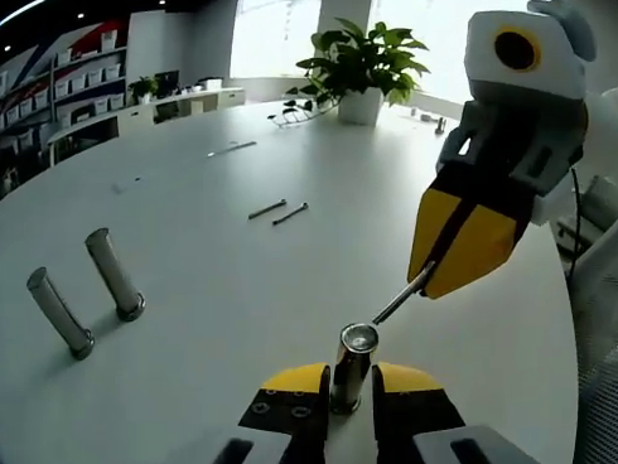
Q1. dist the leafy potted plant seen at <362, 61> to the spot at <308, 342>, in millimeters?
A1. 805 mm.

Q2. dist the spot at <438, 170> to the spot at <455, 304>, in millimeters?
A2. 109 mm.

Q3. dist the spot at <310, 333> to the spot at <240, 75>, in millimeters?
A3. 4333 mm.

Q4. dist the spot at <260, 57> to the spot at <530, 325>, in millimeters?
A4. 4060 mm.

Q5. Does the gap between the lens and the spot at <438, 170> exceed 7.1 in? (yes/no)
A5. No.

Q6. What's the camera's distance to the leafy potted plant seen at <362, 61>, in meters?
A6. 0.681 m.

